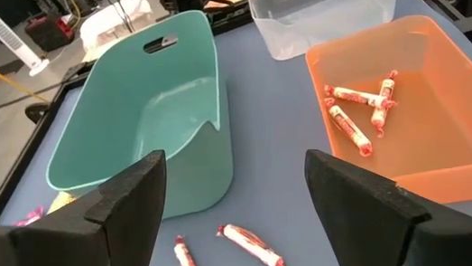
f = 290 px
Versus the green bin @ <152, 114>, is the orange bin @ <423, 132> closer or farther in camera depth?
closer

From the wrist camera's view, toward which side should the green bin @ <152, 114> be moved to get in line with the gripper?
right

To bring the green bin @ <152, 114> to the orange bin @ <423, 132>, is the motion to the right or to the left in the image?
right

